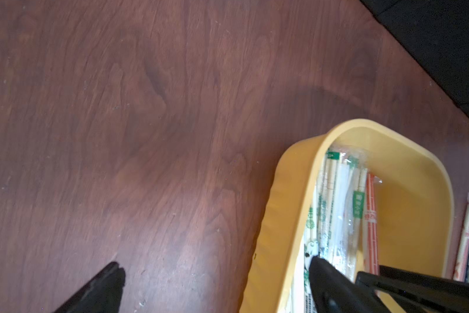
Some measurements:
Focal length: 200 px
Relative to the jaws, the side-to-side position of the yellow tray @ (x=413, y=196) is 19.6 cm right.
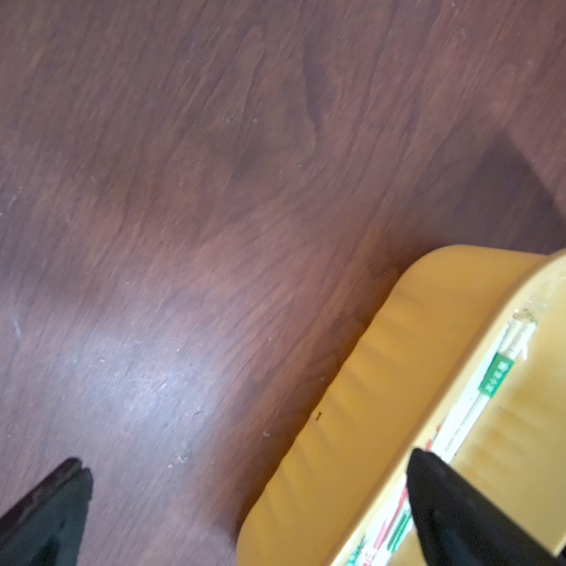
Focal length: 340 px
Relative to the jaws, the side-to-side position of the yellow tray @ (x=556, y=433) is 21.0 cm right.
